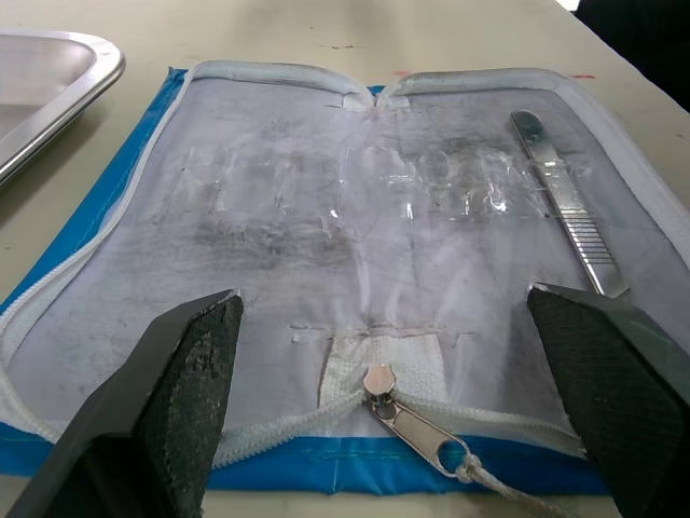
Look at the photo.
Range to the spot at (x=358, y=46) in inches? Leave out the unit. 9.5
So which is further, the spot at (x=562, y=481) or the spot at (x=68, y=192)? spot at (x=68, y=192)
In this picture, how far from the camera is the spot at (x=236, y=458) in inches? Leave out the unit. 3.1
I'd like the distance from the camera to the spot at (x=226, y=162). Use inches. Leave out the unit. 5.7
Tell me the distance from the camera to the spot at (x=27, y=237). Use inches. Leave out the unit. 5.0
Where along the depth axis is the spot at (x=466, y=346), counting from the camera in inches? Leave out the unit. 3.7
